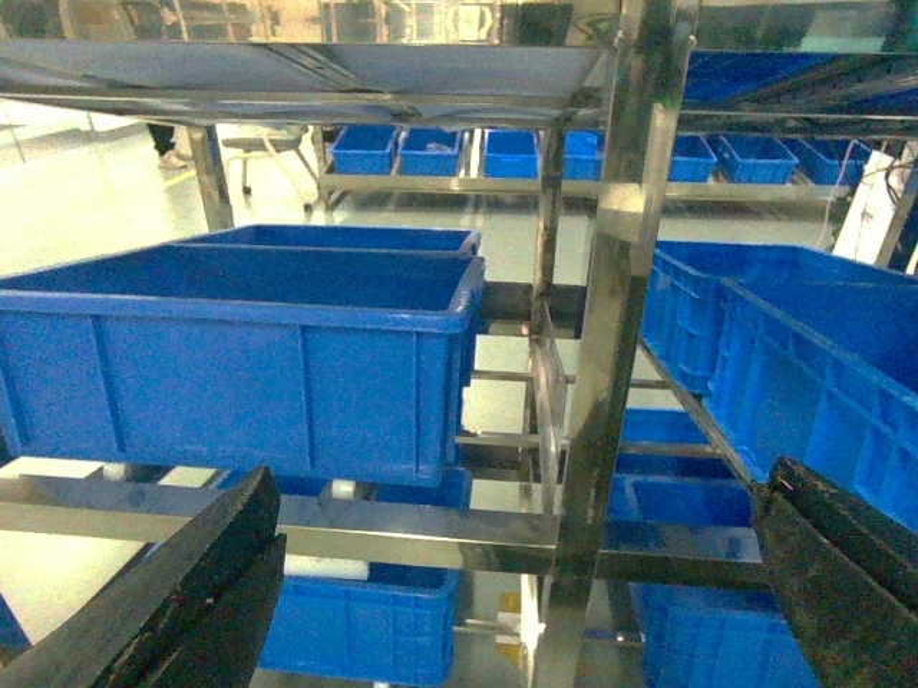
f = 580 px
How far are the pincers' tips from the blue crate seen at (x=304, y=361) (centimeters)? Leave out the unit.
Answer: 43.1
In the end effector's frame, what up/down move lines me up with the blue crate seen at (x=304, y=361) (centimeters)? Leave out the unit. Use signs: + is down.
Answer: 18.8
